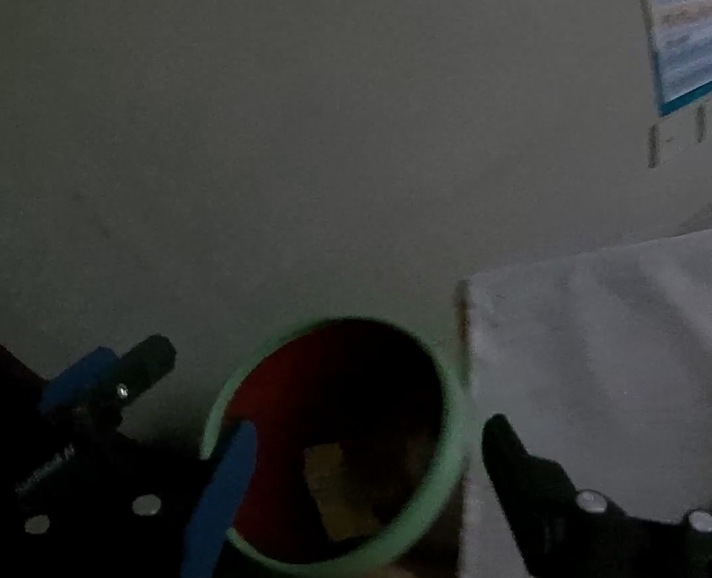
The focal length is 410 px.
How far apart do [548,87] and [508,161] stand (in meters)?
0.121

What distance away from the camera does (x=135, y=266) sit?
0.442 m

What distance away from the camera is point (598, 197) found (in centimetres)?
58.0

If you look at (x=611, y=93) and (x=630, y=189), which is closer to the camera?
(x=611, y=93)

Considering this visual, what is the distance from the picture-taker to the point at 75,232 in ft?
1.283

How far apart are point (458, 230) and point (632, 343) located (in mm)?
310

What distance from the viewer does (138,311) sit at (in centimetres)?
47.5

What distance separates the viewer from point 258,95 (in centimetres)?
37.9

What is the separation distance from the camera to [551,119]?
480 mm

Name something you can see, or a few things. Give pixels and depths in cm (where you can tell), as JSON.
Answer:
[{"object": "wall poster", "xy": [695, 11]}, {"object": "white cloth", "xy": [605, 365], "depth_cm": 27.4}, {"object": "yellowish scrap", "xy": [335, 491], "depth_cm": 38.6}, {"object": "bin", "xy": [442, 465], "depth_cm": 24.5}]

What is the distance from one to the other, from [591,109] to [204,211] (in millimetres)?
537

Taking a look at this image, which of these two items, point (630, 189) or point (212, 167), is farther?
point (630, 189)

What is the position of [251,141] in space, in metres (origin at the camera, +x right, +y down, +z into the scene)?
(-0.110, -0.157, 0.405)

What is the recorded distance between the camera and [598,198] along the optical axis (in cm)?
58.2

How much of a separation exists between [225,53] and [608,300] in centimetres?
42.4

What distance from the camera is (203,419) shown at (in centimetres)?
61.4

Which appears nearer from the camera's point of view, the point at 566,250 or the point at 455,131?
the point at 455,131

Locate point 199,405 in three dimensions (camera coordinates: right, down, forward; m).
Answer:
(-0.248, 0.178, 0.594)
